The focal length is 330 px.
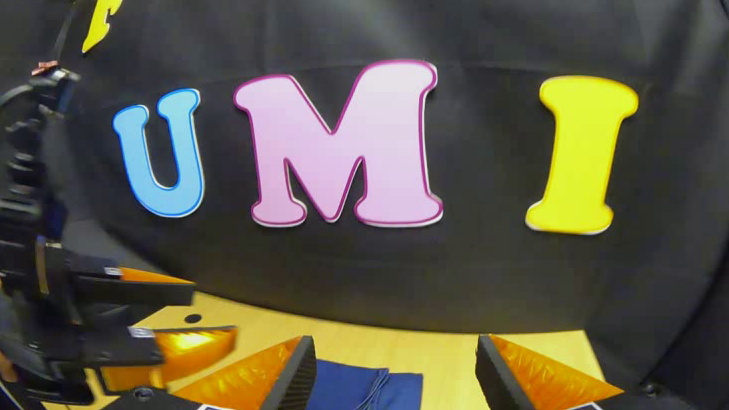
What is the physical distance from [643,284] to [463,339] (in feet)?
1.344

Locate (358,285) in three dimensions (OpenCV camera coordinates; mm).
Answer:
(-14, 189, 644)

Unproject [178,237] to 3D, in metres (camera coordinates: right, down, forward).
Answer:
(-0.495, 0.097, 0.746)

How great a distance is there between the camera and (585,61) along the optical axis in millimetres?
378

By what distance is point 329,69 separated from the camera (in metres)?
0.500

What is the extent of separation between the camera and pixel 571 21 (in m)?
0.361

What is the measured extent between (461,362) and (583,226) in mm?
381

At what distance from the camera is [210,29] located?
52.3cm

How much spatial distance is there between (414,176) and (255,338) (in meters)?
0.579

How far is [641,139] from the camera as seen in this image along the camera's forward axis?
377 mm

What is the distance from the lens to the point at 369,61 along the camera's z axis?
1.574 ft

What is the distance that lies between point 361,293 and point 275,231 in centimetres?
23.2

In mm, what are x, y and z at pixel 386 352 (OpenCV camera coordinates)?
(43, 360, 623)

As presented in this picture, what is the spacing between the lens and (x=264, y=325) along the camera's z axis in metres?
0.751

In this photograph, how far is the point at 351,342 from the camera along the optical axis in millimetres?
668

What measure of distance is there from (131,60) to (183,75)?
0.803ft

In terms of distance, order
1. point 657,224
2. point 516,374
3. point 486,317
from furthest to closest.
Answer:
point 486,317 > point 657,224 > point 516,374

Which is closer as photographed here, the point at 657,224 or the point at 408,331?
the point at 657,224

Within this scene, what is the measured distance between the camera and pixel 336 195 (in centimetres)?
56.7

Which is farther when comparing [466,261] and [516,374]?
[466,261]

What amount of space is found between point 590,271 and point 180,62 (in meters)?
0.982

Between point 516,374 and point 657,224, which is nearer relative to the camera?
point 516,374

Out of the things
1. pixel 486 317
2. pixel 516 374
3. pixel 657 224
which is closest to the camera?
pixel 516 374
